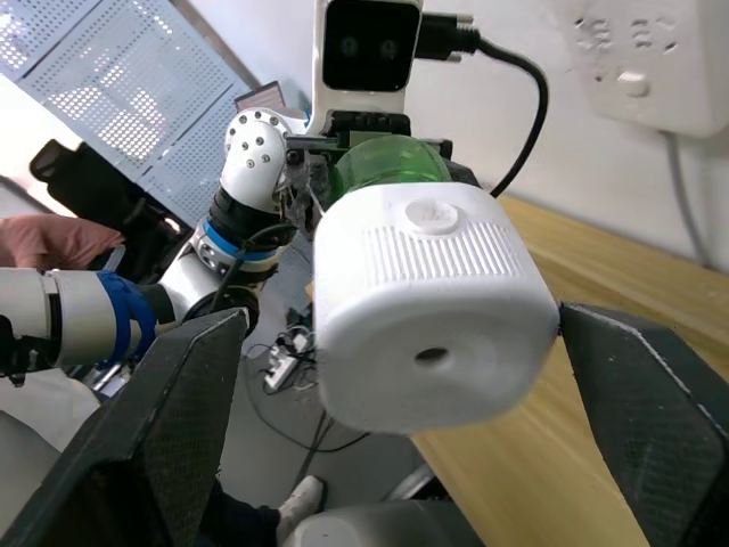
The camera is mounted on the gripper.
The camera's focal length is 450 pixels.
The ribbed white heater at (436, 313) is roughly 4.9 centimetres across.
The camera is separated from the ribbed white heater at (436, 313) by 8.8 centimetres.
